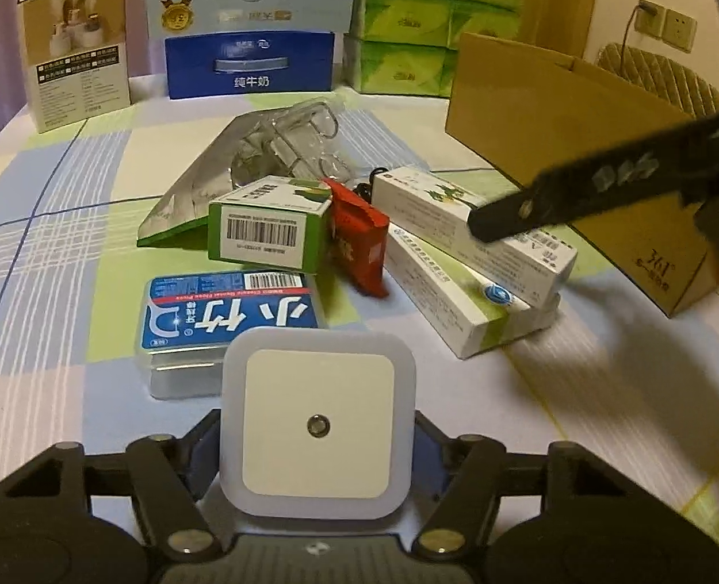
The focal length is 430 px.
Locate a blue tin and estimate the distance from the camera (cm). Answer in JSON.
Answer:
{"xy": [229, 315], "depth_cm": 17.6}

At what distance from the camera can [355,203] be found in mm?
215

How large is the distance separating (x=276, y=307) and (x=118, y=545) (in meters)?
0.139

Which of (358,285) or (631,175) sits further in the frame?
(358,285)

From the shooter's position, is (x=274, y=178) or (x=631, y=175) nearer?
(x=631, y=175)

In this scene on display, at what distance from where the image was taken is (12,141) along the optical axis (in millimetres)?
383

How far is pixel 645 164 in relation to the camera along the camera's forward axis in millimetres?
111

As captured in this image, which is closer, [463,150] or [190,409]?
[190,409]

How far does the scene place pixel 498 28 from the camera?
0.549 metres

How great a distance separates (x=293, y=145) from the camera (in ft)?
1.011

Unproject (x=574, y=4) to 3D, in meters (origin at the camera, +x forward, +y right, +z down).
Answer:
(0.801, 0.563, -0.725)

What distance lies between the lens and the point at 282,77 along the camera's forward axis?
529 mm

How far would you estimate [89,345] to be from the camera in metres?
0.191

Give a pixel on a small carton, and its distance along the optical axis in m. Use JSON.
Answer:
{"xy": [76, 51], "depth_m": 0.373}

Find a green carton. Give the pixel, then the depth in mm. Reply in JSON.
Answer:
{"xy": [269, 223], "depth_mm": 195}

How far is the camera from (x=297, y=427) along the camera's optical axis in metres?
0.124

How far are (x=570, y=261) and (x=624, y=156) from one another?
0.105 m

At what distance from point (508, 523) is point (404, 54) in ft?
1.929

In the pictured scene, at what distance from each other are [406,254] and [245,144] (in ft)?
0.440

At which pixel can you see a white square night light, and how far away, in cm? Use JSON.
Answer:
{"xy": [318, 427], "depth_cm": 12.6}

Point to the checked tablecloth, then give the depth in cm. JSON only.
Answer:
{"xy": [33, 269], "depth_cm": 22.8}

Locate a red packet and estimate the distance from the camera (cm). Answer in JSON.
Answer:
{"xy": [358, 241], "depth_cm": 21.9}

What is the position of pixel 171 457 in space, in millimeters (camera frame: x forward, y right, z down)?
(92, -45, 40)
